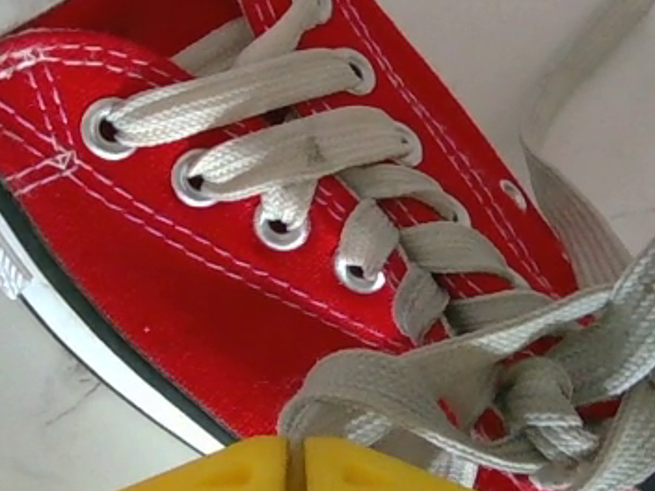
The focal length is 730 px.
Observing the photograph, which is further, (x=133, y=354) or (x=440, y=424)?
(x=133, y=354)

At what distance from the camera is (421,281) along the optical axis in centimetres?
11.2

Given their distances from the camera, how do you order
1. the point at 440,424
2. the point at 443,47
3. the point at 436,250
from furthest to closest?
1. the point at 443,47
2. the point at 436,250
3. the point at 440,424

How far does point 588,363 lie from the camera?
105 mm

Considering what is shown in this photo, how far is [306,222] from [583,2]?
141 mm

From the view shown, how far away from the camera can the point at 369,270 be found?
118 mm

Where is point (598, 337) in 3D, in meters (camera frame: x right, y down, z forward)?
(0.038, 0.013, 0.104)

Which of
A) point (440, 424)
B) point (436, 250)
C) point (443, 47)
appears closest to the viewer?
point (440, 424)

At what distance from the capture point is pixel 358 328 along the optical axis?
0.419 feet

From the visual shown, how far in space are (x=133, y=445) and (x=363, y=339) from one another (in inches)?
2.06

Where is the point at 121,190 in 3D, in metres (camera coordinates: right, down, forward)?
(-0.034, -0.009, 0.118)

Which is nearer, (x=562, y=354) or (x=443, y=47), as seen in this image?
(x=562, y=354)

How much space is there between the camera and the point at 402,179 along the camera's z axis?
0.119 m

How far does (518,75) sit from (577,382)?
0.117m

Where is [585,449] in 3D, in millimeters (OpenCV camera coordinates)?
(35, 28, 100)

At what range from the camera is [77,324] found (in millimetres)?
119

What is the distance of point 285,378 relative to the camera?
4.90 inches

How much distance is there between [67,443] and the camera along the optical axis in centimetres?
13.7

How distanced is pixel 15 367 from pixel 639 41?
0.197 m

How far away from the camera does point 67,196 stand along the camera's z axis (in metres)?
0.115

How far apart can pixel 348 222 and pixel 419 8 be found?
0.323ft

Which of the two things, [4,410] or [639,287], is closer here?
[639,287]

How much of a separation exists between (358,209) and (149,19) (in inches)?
1.88
